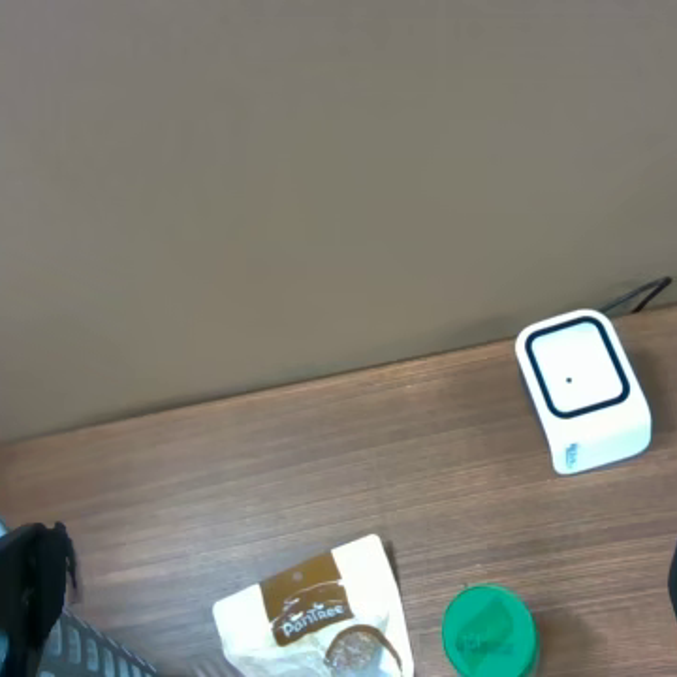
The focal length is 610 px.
the green lid side-to-side offset from the gripper axis = Right by 8.6 centimeters.
Cam-frame gripper up/down to face the green lid = Down.
the green lid ahead of fingertips along the tool axis = 21.8 centimeters.
